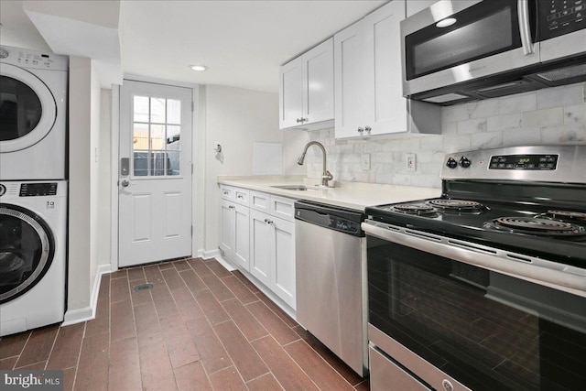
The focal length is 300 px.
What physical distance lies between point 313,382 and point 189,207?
2.61 m

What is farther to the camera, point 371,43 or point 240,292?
point 240,292

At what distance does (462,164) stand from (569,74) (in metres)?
0.55

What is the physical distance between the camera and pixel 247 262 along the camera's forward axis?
9.16 feet

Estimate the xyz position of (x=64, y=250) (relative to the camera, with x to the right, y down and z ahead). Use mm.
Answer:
(-1643, 395, 2152)

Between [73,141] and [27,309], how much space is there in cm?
117

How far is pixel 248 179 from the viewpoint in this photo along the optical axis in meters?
3.80

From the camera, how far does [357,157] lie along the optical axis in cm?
257

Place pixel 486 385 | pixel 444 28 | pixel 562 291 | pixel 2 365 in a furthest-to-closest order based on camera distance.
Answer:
pixel 2 365 > pixel 444 28 > pixel 486 385 > pixel 562 291

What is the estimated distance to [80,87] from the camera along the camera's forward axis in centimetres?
214

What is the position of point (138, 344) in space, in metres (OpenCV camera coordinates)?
(-0.96, 0.93, 1.87)

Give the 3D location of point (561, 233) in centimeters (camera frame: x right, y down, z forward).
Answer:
(76, 11, 85)

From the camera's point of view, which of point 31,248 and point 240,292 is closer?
point 31,248

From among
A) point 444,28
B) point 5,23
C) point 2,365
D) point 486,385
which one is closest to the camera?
point 486,385

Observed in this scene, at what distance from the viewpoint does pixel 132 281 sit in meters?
2.93

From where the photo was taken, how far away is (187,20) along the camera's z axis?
2.06m

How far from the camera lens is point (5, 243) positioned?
1.99m

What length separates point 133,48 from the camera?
2525 mm

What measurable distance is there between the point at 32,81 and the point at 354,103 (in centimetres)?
220

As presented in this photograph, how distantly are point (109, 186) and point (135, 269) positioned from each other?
0.94 metres

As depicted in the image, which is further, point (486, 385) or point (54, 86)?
point (54, 86)

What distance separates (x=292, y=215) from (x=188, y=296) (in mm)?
1253

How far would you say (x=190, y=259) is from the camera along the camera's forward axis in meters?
3.60
